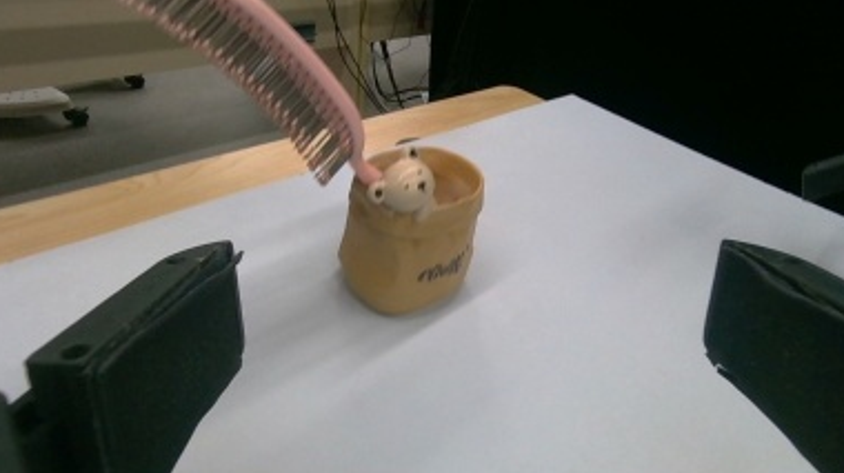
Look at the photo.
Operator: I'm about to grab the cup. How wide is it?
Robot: 0.076 metres
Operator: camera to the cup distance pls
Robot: 0.265 metres
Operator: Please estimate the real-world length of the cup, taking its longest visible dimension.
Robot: 0.107 metres
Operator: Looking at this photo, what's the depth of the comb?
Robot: 0.193 metres
